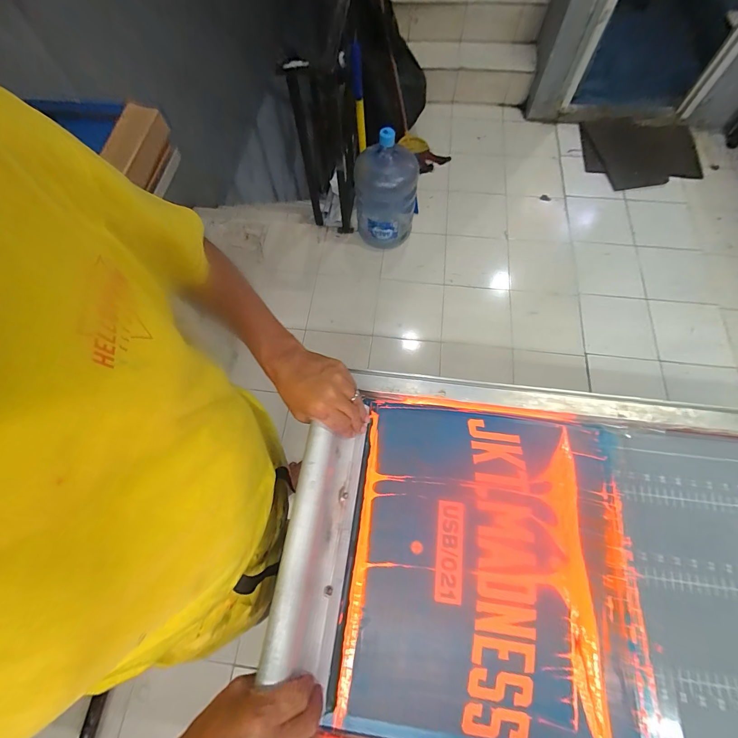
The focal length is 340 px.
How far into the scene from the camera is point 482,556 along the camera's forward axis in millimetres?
439

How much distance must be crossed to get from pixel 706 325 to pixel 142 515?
192.6cm

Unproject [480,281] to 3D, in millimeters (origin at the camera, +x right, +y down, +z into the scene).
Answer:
(499, -392, 1515)

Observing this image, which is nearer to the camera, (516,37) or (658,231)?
(658,231)

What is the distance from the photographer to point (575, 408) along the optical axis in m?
0.48

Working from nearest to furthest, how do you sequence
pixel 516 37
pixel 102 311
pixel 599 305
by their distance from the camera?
pixel 102 311 → pixel 599 305 → pixel 516 37

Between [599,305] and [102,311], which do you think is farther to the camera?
[599,305]

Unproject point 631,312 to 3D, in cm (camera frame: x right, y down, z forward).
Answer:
(109.8, -23.7, 142.0)

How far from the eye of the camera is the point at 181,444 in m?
0.27

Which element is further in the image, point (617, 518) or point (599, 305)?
point (599, 305)

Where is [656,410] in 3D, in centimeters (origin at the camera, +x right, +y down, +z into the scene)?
(39.7, 5.7, 47.0)

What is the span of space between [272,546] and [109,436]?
0.30 metres

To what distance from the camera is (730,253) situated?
1455 millimetres

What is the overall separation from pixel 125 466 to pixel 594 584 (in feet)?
1.72

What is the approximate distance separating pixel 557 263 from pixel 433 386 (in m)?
1.39

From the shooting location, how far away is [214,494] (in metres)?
0.31

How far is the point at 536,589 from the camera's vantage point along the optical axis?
421mm

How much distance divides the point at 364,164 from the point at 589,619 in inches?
58.25

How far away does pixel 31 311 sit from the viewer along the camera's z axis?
0.17 meters

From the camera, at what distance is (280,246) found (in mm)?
1682

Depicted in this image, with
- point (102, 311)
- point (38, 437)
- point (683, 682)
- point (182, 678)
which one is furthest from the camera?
point (182, 678)

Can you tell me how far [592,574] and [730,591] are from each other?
0.16 m

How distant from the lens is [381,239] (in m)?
1.50
